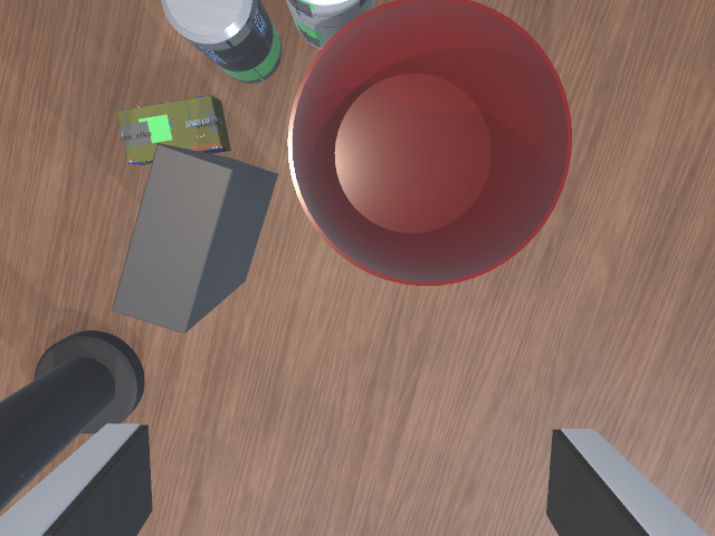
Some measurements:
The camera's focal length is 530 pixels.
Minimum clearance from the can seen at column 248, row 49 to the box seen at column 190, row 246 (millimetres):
62
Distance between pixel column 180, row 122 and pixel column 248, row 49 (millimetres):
98
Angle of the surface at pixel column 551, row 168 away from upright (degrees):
5
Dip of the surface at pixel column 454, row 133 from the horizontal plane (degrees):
0
